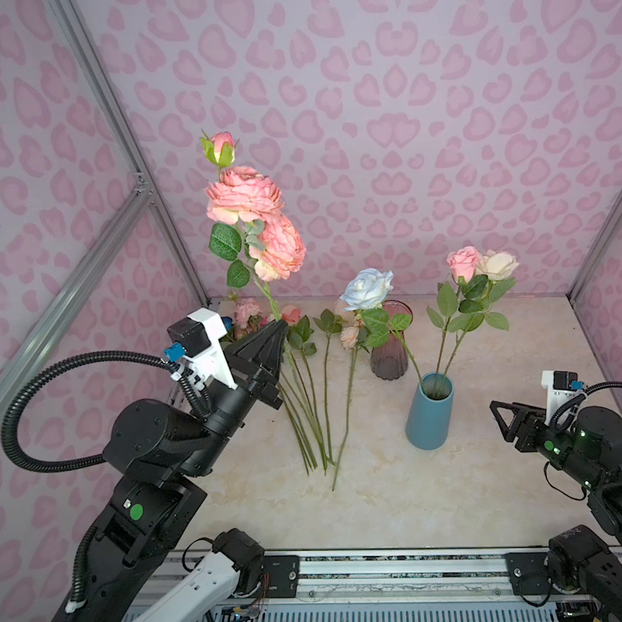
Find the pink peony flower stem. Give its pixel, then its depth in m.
(246, 309), 1.046 m
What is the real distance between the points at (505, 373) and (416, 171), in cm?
58.0
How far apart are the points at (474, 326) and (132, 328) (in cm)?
78.9
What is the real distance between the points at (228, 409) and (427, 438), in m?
0.59
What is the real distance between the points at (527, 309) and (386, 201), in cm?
55.7
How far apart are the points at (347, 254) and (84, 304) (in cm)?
65.2
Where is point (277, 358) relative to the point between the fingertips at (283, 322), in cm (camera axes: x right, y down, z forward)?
-0.6, 4.7, -1.0
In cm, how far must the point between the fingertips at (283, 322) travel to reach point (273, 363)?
5.6
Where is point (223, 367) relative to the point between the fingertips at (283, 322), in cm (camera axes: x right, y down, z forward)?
-4.8, 5.2, -8.3
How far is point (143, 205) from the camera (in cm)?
89.7
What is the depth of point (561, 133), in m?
0.89
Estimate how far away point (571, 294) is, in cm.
124.1
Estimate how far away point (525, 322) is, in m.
1.18
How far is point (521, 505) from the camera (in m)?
0.84
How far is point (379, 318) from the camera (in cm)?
64.3
